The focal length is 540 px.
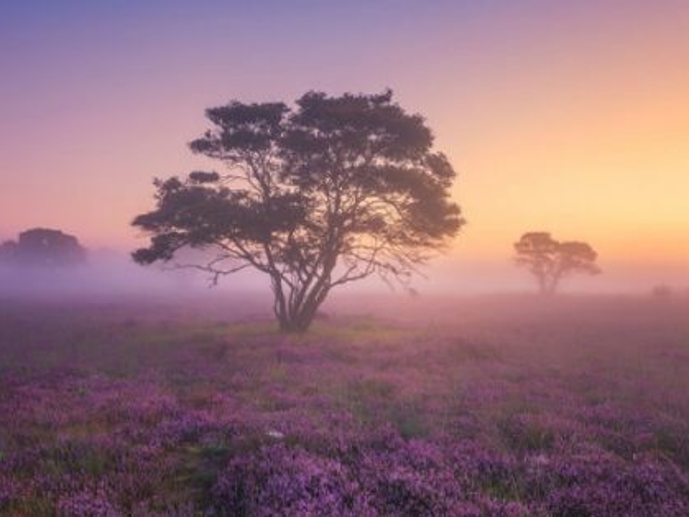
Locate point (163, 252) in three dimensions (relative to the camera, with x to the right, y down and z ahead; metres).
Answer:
(-8.45, -0.28, 24.32)

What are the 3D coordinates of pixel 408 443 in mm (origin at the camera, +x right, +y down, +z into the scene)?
(867, 2639, 7977)

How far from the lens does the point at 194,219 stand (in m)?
23.6

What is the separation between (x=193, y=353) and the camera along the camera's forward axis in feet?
62.4

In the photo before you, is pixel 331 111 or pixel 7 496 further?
pixel 331 111

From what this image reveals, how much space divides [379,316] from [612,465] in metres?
35.3

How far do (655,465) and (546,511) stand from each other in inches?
102

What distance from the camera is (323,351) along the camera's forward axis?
19436mm

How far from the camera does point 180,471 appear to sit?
667cm

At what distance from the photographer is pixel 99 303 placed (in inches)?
2128

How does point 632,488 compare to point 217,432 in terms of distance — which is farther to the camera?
point 217,432

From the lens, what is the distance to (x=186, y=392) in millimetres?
12039

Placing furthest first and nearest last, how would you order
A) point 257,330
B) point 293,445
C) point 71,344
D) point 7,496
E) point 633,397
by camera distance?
point 257,330, point 71,344, point 633,397, point 293,445, point 7,496

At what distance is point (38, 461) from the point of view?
21.3ft

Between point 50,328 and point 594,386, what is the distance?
26100 mm

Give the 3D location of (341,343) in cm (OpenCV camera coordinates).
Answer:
(-25, 343, 2230)

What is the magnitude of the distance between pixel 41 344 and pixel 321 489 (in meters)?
20.0

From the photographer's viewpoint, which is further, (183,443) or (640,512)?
(183,443)

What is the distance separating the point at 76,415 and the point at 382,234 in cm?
1767

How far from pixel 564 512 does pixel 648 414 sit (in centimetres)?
618

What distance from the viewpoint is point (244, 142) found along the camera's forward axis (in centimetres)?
2366

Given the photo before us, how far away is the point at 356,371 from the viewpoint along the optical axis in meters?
15.7

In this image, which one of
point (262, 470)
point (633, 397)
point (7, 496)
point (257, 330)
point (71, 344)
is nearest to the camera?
point (7, 496)
